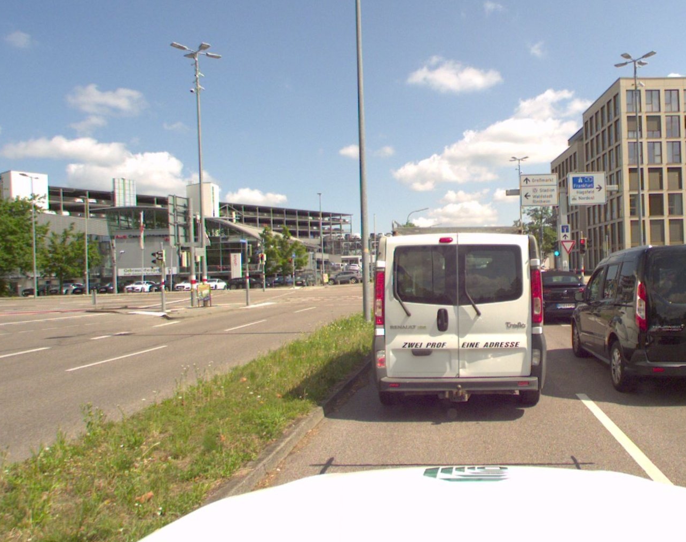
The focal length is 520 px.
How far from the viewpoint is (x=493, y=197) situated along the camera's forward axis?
1084 inches

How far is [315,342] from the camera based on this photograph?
9.93 meters

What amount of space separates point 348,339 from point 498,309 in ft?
19.7

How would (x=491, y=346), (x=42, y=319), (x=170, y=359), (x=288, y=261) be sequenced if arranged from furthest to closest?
(x=288, y=261) → (x=42, y=319) → (x=170, y=359) → (x=491, y=346)

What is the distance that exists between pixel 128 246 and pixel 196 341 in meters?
72.8

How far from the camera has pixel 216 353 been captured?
11.3 m

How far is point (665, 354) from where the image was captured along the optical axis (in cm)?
509

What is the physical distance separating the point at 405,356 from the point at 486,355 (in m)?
0.84

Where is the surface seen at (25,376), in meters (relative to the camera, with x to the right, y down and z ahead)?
(-5.16, 1.77, 10.27)

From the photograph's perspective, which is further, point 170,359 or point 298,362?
point 170,359

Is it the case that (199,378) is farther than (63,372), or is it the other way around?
(63,372)

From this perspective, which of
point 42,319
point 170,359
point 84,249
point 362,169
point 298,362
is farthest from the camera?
point 84,249

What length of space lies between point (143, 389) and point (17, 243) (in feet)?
207

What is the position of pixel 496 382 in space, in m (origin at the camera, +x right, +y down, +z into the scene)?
(1.58, 1.12, 5.06)

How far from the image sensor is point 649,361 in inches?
203

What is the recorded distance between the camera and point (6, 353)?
47.4ft

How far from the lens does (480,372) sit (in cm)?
514

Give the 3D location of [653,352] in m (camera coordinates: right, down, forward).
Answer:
(3.46, 0.90, 5.18)

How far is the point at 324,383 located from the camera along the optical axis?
675 centimetres

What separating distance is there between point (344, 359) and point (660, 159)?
71214 mm

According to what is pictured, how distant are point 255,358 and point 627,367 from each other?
569 centimetres

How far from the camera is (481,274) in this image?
7308 millimetres
